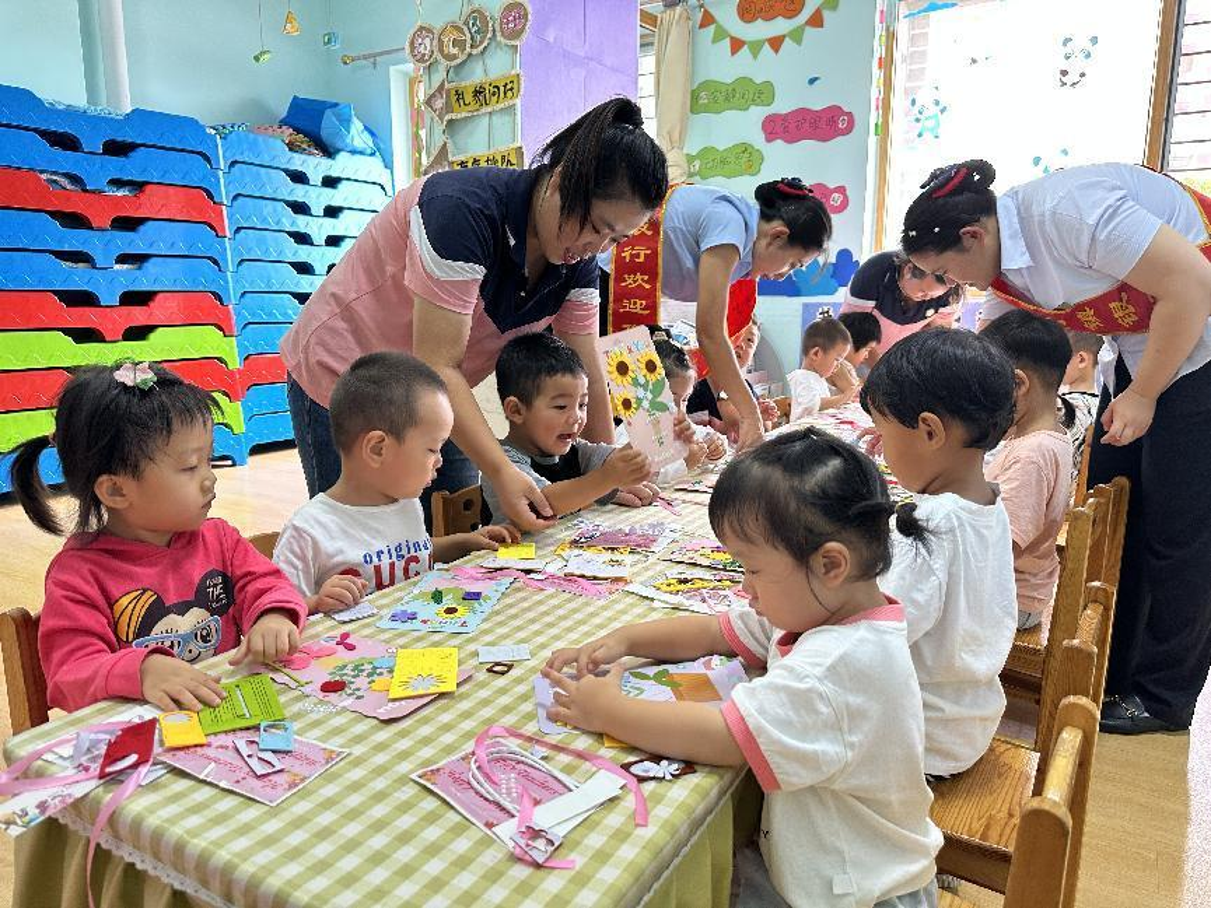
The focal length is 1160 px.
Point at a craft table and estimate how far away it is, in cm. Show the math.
Position in the image: (391, 810)
Edges: (16, 866), (744, 771)
Apparent span = √((744 - 16)² + (866 - 771)²) = 734 px
Real span ≈ 72.9 cm
Depth = focal length · real span / apparent span = 1160 · 72.9 / 734 = 115.2 cm
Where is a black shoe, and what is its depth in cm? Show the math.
Position in the image: (1133, 718)
Edges: (1102, 711), (1186, 729)
Apparent span = √((1186 - 1102)² + (729 - 711)²) = 86 px
Real span ≈ 18.6 cm
Depth = focal length · real span / apparent span = 1160 · 18.6 / 86 = 250.9 cm
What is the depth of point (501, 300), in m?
1.99
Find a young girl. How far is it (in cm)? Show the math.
Position in the image: (804, 684)
Edges: (758, 449), (833, 903)
Apparent span = √((833 - 758)² + (903 - 449)²) = 460 px
Real span ≈ 50.2 cm
Depth = focal length · real span / apparent span = 1160 · 50.2 / 460 = 126.6 cm
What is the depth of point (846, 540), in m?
1.27
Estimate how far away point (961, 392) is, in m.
1.65
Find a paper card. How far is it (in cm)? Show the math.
Position in the image: (353, 676)
Edges: (269, 669), (464, 680)
Apparent span = √((464 - 269)² + (680 - 669)²) = 195 px
Real span ≈ 23.3 cm
Depth = focal length · real span / apparent span = 1160 · 23.3 / 195 = 138.6 cm
